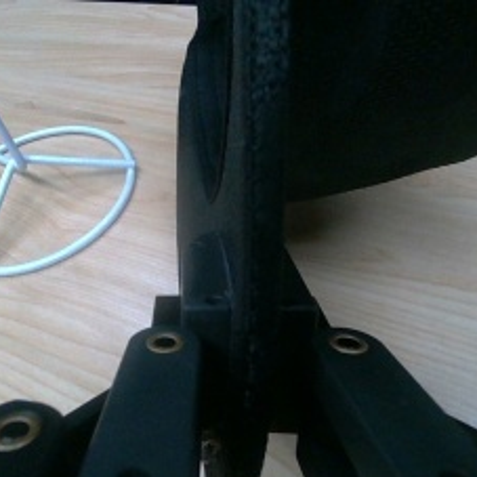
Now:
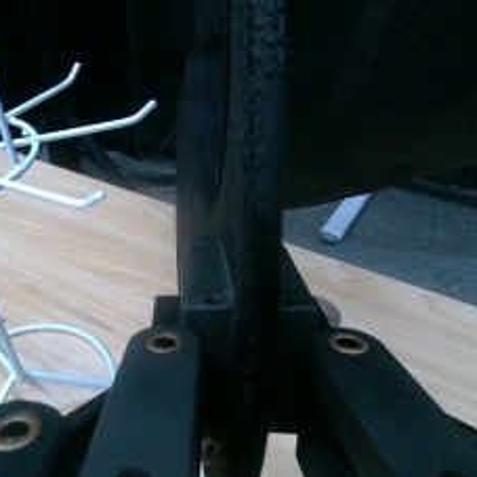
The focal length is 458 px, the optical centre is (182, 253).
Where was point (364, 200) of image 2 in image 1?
hidden
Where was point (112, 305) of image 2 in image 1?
[120, 102]
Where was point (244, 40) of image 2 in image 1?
on the gripper
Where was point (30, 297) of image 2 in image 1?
[29, 112]
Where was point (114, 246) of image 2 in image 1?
[116, 53]
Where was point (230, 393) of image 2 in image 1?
on the gripper
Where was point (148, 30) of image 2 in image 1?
out of view
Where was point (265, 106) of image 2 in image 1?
on the gripper
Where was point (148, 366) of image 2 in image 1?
on the gripper
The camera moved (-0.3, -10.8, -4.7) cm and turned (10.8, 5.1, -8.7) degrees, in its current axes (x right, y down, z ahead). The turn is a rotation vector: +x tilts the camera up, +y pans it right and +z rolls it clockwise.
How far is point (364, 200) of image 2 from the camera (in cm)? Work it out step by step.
In image 1: hidden, so can't triangulate
Depth ≈ 173.0 cm
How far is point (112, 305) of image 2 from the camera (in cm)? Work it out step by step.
In image 1: (120, 102)
Lens distortion: small
With the camera's turn undone = (120, 102) rotated by (-10.8, -5.1, 8.7) degrees = (98, 181)
Parallax in y = 181 - 305 = -124 px
Pixels from centre = 181 - 253 = -72 px
Depth = (focal length × move down - pixels from centre × move ahead) / parallax = (458 × (-10.8) - (-72) × (-4.7)) / (-124) = (-4946.4 - 338.4) / (-124) = -5284.8 / (-124) = 42.6 cm
